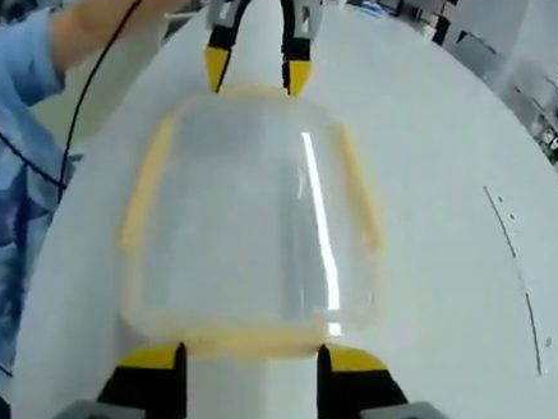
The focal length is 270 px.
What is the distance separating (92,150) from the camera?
249mm

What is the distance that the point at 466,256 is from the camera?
23.5 cm

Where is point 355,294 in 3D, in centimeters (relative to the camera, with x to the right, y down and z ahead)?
(6.0, 6.4, 19.4)

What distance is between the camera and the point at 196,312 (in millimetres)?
169

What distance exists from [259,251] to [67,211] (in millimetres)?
190

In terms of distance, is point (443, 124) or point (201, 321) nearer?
point (201, 321)

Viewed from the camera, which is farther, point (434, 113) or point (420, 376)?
point (434, 113)

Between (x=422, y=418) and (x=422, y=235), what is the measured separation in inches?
8.68

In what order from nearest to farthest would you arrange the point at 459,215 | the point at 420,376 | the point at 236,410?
1. the point at 236,410
2. the point at 420,376
3. the point at 459,215

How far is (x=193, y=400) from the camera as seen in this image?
132mm

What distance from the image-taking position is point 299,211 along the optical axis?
9.02 inches

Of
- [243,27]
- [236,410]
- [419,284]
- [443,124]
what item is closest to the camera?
[236,410]

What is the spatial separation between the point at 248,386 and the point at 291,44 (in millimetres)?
273

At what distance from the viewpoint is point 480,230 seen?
0.26 meters

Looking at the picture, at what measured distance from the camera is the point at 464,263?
22.9cm

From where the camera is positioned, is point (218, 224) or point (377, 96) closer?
point (218, 224)

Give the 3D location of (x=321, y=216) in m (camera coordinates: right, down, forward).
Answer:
(0.037, 0.006, 0.230)

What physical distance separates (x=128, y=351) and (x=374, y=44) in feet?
2.88

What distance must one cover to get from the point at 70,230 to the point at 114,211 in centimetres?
4.7

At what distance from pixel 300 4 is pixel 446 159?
0.29 m

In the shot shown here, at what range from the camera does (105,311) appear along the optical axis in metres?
0.15

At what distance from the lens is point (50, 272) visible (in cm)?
16.0

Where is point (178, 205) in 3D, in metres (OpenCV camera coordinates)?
(-0.084, -0.004, 0.213)
